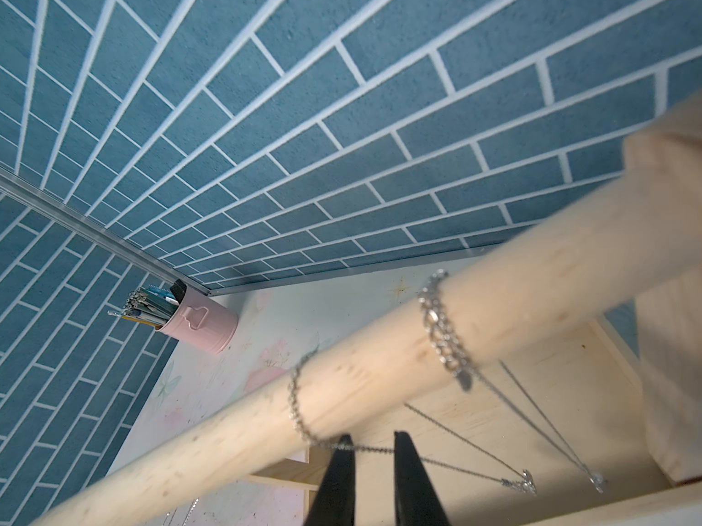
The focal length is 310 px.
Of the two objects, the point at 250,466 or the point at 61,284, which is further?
the point at 61,284

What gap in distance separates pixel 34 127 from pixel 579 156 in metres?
0.715

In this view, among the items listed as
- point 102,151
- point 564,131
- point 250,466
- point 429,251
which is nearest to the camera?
point 250,466

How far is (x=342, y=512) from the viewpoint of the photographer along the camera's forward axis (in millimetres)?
64

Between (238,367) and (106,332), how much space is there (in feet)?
1.370

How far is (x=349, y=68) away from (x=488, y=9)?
0.111 meters

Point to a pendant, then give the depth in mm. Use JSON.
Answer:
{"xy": [521, 479], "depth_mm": 227}

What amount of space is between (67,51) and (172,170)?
15.2 centimetres

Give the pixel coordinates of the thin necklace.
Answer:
(298, 412)

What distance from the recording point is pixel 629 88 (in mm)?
212

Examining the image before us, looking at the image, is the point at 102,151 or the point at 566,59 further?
the point at 102,151

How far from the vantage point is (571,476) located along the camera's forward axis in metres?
0.211

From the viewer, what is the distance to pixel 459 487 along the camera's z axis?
0.251 metres

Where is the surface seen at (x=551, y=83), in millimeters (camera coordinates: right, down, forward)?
(150, -125, 225)

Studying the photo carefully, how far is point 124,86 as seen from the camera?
0.364 metres

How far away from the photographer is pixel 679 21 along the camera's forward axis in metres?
0.178

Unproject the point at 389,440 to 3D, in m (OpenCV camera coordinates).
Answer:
(0.040, 0.169, 0.309)

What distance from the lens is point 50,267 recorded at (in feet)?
2.291

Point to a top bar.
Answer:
(398,365)

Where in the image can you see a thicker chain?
[440, 331]

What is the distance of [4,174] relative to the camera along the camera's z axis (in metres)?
0.649
